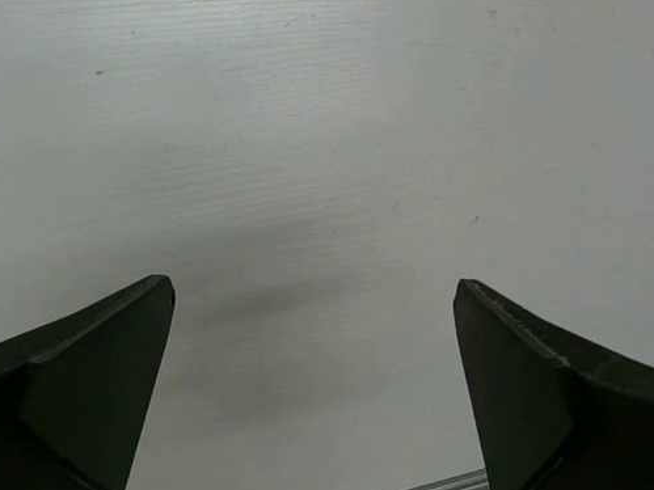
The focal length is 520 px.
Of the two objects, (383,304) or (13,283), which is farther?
(383,304)

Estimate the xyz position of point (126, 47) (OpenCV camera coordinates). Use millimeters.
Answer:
(-96, -95, 244)

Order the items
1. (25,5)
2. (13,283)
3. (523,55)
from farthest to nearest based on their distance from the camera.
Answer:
(523,55), (13,283), (25,5)

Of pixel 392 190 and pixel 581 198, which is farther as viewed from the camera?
pixel 581 198

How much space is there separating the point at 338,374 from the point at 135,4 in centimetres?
23.0

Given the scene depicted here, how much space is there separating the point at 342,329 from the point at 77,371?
223 millimetres

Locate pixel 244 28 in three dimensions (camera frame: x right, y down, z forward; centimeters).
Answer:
(-4.1, -10.8, 25.3)

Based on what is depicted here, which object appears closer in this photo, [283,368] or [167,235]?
[167,235]

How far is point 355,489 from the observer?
0.345 meters

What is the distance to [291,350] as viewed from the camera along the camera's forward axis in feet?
1.006

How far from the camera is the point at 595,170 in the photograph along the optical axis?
0.320 meters

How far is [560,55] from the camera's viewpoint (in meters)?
0.294

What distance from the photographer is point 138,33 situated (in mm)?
243

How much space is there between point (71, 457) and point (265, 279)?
0.647ft

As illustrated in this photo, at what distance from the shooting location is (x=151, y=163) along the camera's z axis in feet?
0.854

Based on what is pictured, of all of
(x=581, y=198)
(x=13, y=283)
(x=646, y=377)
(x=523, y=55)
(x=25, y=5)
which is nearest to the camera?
(x=646, y=377)

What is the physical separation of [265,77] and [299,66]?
0.062ft

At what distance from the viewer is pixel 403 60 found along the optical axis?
0.275 metres

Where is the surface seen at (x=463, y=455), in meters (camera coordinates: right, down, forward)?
(0.095, 0.146, 0.358)

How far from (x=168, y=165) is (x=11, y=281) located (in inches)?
3.89

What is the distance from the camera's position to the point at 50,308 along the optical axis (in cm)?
26.9

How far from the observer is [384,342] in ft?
1.048

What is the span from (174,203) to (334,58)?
113mm
